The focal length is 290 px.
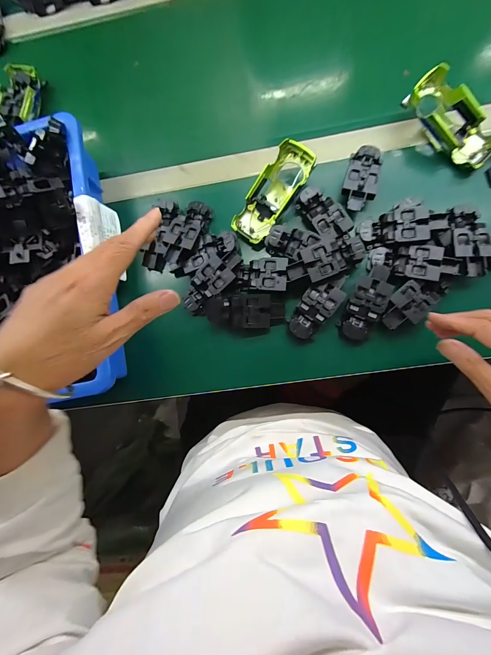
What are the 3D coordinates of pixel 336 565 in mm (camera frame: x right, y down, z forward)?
(53, 139, 170)

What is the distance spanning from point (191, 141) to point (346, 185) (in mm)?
326

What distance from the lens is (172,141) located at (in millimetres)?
535

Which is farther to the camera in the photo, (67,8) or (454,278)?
(67,8)

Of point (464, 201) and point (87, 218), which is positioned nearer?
point (87, 218)

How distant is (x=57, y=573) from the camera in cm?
23.4

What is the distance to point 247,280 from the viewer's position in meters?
0.391

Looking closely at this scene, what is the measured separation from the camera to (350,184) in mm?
382

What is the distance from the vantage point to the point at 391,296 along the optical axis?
35.5 centimetres

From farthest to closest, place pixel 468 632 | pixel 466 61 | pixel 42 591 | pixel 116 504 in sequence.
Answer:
pixel 116 504
pixel 466 61
pixel 42 591
pixel 468 632

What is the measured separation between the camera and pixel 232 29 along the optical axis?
479mm

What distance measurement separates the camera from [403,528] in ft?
0.631

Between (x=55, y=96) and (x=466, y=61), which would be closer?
(x=55, y=96)

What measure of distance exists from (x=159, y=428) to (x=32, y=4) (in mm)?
1117

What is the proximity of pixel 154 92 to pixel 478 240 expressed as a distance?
21.86 inches

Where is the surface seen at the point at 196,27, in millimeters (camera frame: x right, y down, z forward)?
(-80, -491, 476)

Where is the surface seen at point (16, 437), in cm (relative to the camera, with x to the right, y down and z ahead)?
(-15.1, 7.2, 19.1)

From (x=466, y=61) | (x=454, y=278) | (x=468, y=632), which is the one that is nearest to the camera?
(x=468, y=632)

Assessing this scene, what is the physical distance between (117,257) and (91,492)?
1.064 metres

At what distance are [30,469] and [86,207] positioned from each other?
0.294 meters

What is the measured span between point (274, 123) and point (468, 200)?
308 millimetres

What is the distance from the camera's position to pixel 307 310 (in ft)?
1.209

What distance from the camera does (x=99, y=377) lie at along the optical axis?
0.320m
